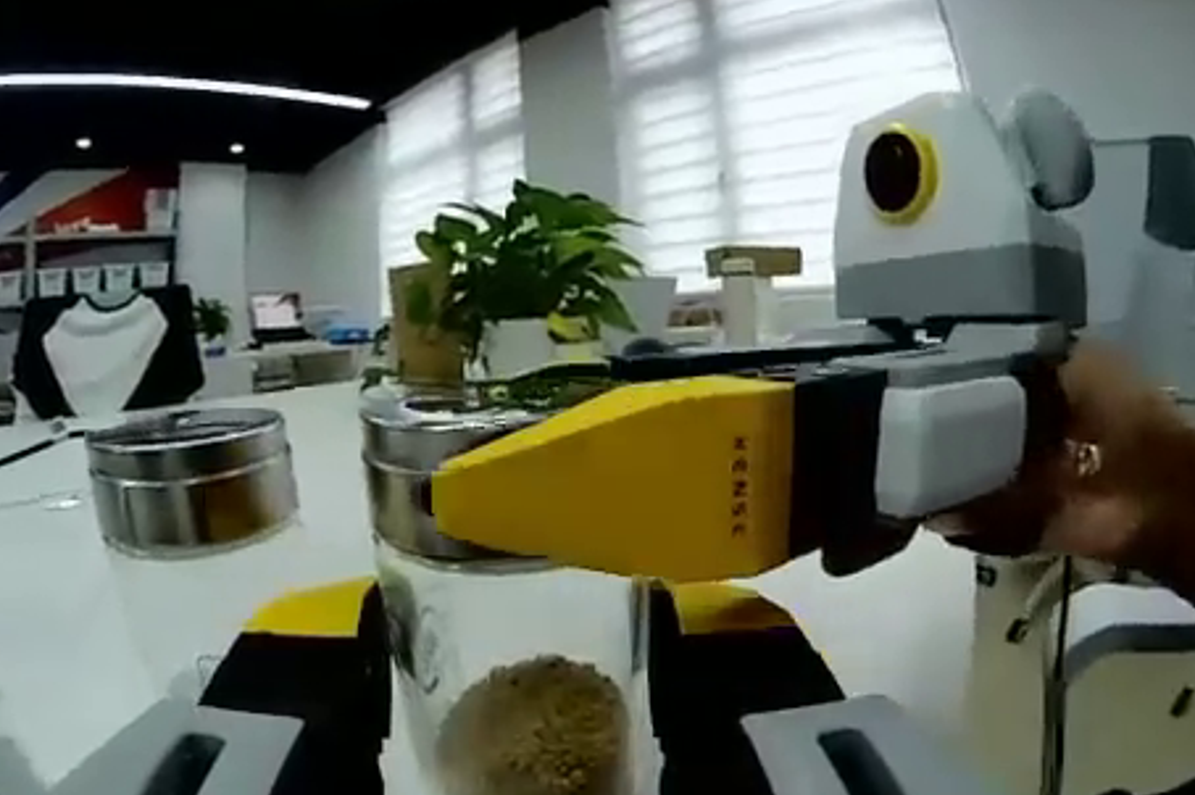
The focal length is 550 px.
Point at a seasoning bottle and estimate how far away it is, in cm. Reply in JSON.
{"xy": [519, 648], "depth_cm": 8.4}
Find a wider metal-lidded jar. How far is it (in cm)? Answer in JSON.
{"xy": [193, 483], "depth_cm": 9.6}
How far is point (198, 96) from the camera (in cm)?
384.0
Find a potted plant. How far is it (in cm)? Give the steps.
Pixel: (533, 267)
Edge pixels: (409, 314), (618, 244)
Size in pixels = √((618 - 409)² + (314 - 244)²) = 220 px
True size ≈ 35.2 cm
Depth = focal length × true size / size in pixels = 550 × 35.2 / 220 = 88.0 cm
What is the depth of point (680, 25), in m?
2.325
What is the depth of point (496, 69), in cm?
327.1
